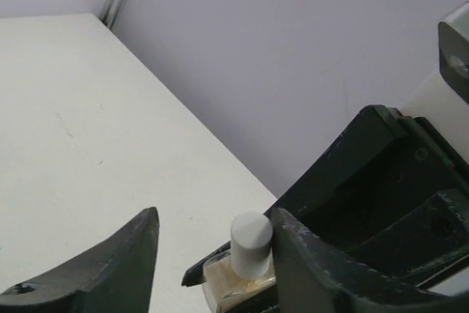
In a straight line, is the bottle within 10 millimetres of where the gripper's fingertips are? nope
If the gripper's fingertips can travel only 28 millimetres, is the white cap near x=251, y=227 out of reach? nope
